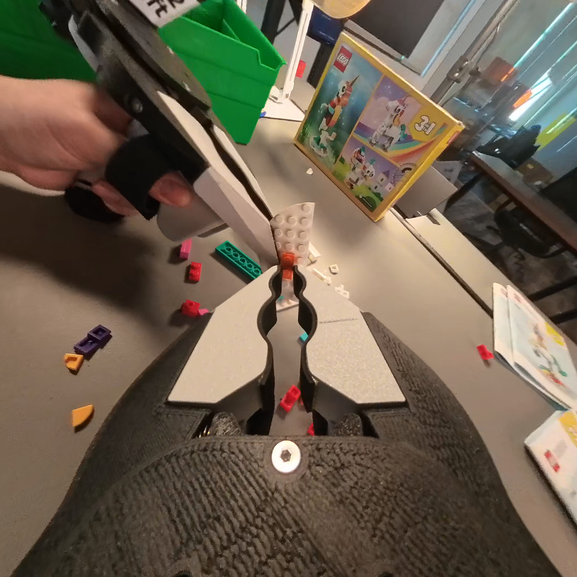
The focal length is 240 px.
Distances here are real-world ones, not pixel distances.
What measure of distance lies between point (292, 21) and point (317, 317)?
186.4cm

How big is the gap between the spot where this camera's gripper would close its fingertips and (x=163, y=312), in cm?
9.2

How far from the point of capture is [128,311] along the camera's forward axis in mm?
158

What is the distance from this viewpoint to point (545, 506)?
204 millimetres

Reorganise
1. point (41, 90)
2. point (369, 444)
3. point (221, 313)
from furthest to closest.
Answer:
1. point (41, 90)
2. point (221, 313)
3. point (369, 444)

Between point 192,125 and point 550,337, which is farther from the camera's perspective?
point 550,337

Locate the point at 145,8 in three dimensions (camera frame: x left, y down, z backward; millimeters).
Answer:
(81, -158, -137)

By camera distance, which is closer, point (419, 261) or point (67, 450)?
point (67, 450)

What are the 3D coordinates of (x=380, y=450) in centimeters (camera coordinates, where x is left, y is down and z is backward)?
(-1.9, 3.4, -5.1)

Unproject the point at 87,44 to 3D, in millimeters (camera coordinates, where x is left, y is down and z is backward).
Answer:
(86, -105, -104)

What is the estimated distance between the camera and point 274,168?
337 mm

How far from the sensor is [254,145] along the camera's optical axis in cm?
35.0

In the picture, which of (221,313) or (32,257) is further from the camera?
(32,257)

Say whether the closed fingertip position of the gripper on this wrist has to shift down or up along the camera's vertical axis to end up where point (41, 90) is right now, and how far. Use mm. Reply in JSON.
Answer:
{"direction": "up", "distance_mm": 87}

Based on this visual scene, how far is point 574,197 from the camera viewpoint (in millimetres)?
2082

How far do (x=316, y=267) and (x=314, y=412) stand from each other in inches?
5.61

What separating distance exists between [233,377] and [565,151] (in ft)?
20.09

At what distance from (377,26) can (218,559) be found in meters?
2.16

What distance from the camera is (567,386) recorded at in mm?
317

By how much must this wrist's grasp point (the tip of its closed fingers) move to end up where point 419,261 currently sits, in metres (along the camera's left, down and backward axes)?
(-0.194, -0.027, -0.205)

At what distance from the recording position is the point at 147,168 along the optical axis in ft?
0.40

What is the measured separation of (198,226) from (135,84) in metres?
0.07

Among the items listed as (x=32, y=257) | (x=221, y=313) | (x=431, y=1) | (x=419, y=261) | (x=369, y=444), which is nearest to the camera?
(x=369, y=444)

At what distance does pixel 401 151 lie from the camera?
30.8 cm

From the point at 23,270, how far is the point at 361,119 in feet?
1.25

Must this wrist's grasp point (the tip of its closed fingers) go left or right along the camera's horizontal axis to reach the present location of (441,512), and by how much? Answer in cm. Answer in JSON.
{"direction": "right", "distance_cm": 2.7}

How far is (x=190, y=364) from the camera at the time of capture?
0.246 ft
